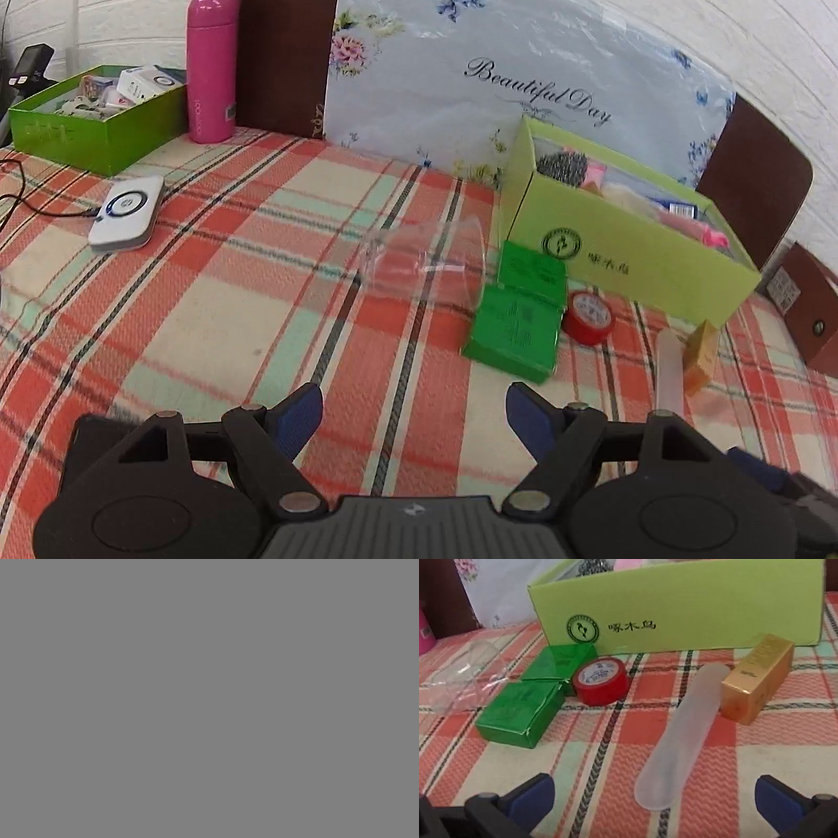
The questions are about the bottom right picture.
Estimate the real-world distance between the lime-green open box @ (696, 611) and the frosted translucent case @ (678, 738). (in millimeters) 126mm
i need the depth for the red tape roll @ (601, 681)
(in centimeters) 26.3cm
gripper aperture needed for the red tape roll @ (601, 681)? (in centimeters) 4.6cm
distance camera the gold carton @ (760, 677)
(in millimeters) 218mm
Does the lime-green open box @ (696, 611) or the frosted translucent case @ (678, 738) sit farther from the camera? The lime-green open box
